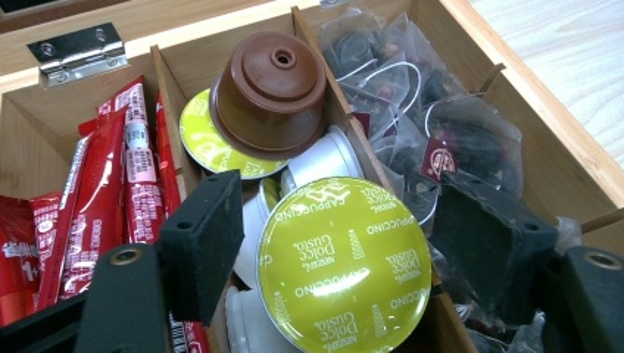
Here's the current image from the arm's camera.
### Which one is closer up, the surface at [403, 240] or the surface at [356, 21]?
It's the surface at [403, 240].

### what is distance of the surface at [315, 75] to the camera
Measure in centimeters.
The depth is 12.4 centimetres.

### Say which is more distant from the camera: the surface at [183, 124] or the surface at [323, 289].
The surface at [183, 124], I'd say.

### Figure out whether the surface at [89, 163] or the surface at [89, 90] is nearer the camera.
The surface at [89, 163] is the nearer one.

